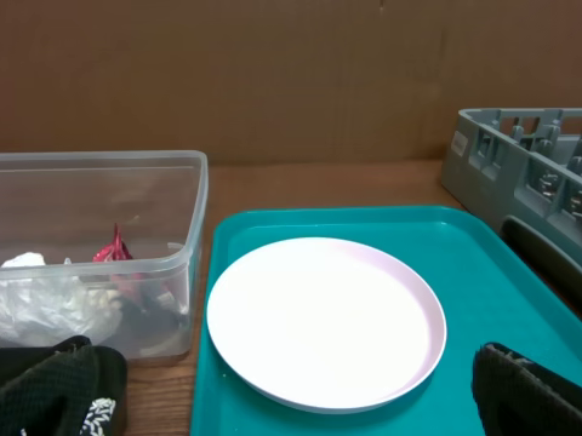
<question>The plate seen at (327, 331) is how far from the camera? Give it in centimeters. Just the number.</question>
<answer>31.2</answer>
<question>The gripper tips — how far from the white tissue wad seen at (39, 310)? Give it in centimeters. Just the number.</question>
<answer>21.6</answer>
<question>The gripper needs to line up with the plate; what side-to-side move does that take? Give it in centimeters.</question>
<answer>3.3 right</answer>
